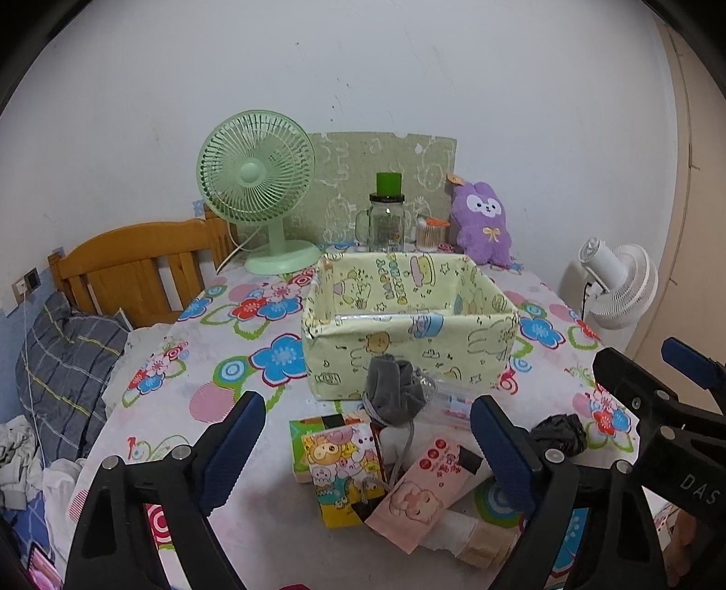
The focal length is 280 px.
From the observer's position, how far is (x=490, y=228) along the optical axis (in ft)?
1.875

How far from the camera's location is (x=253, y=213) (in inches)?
18.18

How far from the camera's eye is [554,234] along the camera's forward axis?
2.328ft

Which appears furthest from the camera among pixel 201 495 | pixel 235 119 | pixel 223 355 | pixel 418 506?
pixel 235 119

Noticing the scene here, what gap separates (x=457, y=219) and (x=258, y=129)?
46.4 centimetres

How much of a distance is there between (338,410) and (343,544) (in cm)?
13.5

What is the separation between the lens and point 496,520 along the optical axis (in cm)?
14.6

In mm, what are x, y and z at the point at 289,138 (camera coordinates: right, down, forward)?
(-122, -262, 407)

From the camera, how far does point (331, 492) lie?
0.153 meters

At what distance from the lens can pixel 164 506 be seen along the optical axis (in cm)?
4.1

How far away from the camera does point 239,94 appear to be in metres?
0.514

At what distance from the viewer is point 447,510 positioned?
15.3 cm

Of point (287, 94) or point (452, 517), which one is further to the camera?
point (287, 94)

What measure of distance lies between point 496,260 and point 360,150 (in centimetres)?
40.5

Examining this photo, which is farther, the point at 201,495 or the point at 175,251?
the point at 175,251

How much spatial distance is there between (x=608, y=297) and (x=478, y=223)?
19.11 inches

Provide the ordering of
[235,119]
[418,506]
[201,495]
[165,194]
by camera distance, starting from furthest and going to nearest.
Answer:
[165,194] > [235,119] > [418,506] > [201,495]

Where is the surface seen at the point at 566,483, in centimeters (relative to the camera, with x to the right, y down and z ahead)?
(5.5, 4.9, 4.8)

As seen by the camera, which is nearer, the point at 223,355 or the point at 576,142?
the point at 223,355

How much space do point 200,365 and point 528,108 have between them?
911 mm

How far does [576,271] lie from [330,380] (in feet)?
3.089

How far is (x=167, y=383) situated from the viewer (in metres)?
0.276

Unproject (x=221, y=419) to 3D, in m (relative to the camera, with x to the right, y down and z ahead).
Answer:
(-0.146, 0.124, 0.242)
